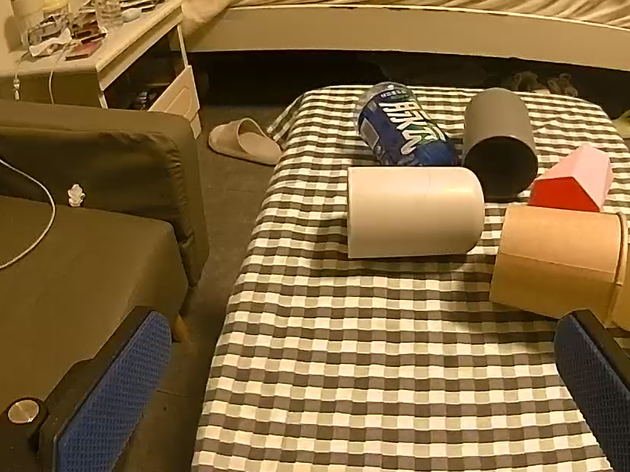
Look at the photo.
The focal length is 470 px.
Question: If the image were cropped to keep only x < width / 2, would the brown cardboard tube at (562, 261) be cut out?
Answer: yes

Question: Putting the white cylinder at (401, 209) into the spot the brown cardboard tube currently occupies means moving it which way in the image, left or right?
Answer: right

